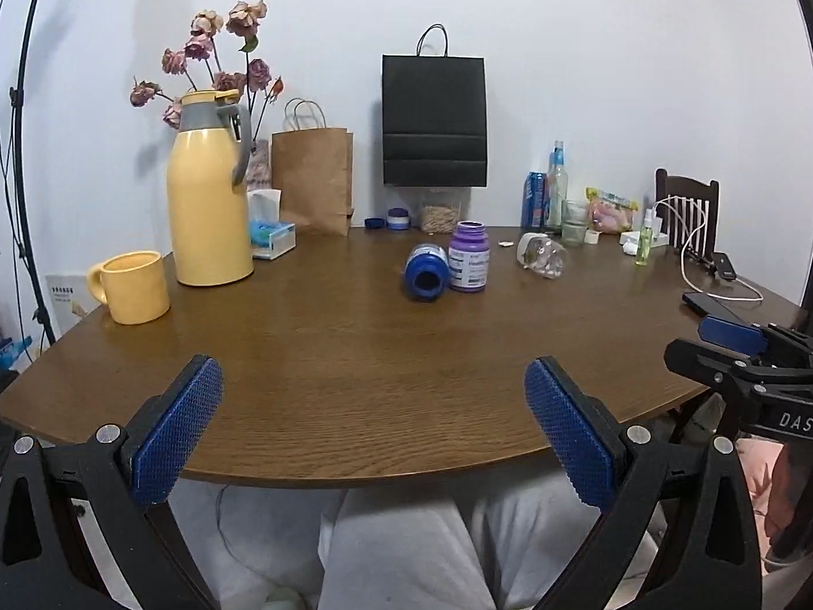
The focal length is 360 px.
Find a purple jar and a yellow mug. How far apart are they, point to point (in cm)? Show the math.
Purple jar: at (470, 247), depth ≈ 50.6 cm
Yellow mug: at (128, 283), depth ≈ 37.6 cm
Difference in the image plane ≈ 45.3 cm
Depth difference = 50.6 − 37.6 = 13.0 cm
Straight-line distance = √(difference in the image plane² + depth difference²) = √(45.3² + 13.0²) = 47.1 cm
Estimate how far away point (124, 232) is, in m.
0.926
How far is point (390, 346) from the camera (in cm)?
38.1
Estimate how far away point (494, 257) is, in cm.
70.1
